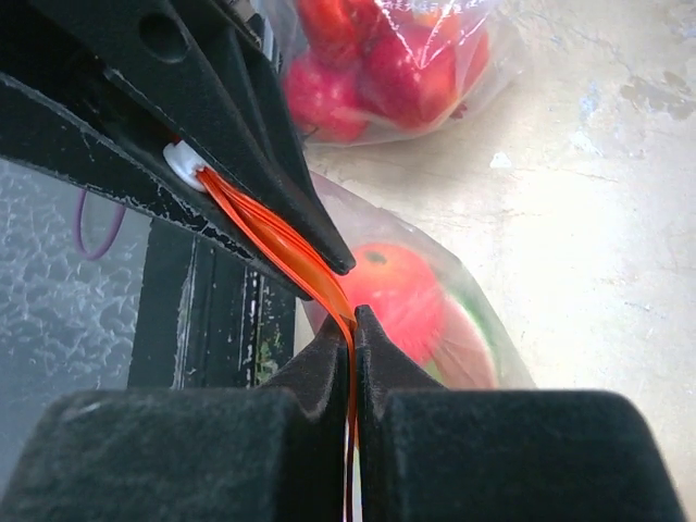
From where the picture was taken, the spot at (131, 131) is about 3.8 inches away.
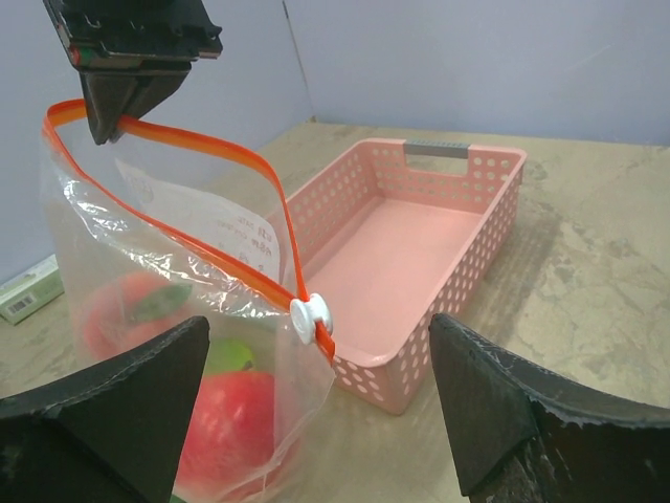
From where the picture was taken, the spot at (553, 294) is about 14.4 inches away.
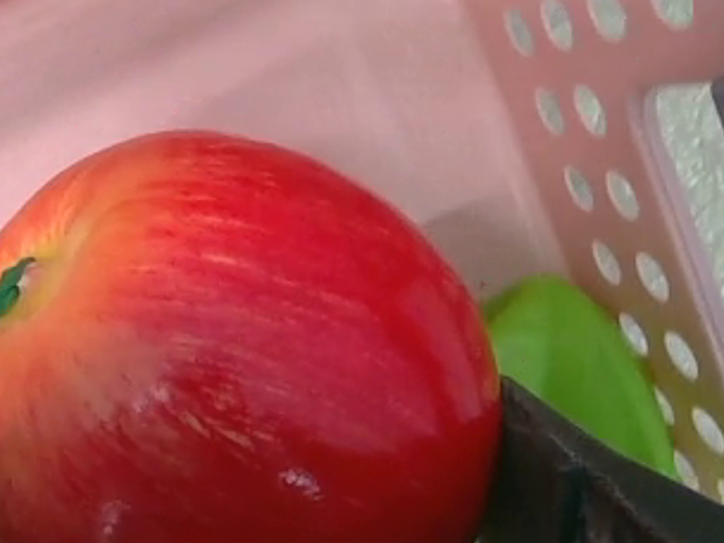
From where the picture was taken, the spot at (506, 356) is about 6.7 inches away.
